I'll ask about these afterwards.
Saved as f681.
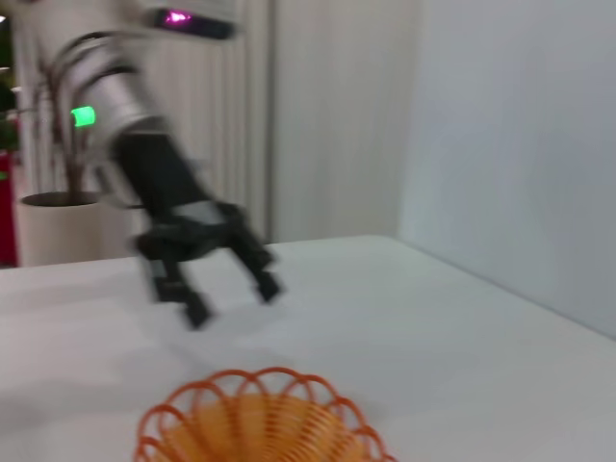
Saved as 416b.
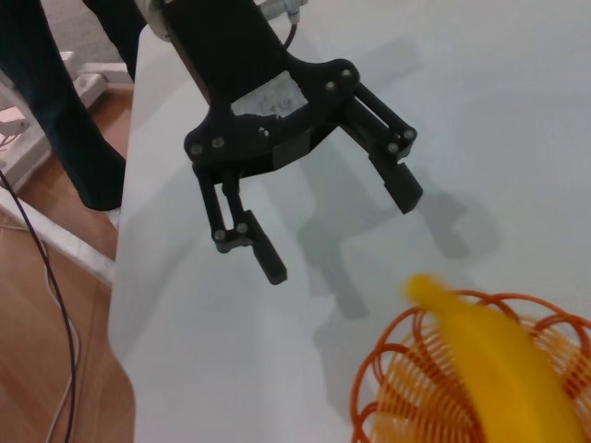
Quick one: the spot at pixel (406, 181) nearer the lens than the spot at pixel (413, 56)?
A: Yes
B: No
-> A
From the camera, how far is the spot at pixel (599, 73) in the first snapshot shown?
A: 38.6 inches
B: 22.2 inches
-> B
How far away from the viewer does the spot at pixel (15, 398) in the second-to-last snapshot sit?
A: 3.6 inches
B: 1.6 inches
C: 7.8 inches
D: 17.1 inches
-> D
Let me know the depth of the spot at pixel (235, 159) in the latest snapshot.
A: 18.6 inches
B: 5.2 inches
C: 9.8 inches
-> C
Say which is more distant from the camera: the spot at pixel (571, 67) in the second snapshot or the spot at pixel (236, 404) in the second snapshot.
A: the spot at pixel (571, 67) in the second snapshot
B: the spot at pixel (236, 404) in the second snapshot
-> A
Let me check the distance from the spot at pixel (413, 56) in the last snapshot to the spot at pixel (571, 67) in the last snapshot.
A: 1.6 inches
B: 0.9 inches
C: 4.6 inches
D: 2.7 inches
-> C
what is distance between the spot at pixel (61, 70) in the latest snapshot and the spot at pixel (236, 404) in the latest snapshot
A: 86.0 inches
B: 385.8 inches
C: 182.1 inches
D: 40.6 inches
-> D
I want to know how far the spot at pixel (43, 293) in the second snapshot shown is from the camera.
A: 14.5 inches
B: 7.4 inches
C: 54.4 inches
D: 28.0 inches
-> C
